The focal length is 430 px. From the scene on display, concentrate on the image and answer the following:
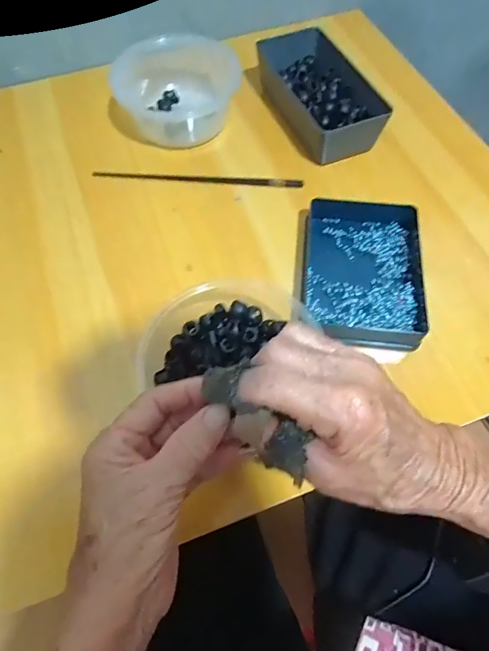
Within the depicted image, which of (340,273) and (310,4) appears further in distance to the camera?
(310,4)

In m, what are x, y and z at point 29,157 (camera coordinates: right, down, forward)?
(-0.256, -0.200, 0.511)

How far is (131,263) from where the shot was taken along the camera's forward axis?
0.438 m

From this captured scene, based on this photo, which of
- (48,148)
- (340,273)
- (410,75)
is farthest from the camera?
(410,75)

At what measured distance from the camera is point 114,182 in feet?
1.599

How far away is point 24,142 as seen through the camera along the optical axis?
1.720 ft

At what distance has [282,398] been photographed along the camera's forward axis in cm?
21.3

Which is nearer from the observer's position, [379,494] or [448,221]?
[379,494]

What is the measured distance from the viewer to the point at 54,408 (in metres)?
0.367

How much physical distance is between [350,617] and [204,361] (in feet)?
0.874

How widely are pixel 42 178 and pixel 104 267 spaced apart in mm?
152

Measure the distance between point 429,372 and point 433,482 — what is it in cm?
17.9

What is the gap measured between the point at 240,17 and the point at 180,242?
1.566 feet

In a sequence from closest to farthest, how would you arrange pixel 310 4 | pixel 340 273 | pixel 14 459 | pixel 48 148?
pixel 14 459
pixel 340 273
pixel 48 148
pixel 310 4

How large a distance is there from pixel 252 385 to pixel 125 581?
107 millimetres

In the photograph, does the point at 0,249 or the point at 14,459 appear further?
the point at 0,249

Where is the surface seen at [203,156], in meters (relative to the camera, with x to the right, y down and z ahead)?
(-0.048, -0.200, 0.506)

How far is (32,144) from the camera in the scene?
20.53 inches

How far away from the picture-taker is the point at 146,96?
0.518 metres

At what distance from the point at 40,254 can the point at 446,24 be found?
2.608ft

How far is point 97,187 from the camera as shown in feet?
1.591

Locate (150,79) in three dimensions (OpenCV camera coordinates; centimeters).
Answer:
(-11.3, -29.6, 51.6)

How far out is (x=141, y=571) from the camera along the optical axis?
0.199m
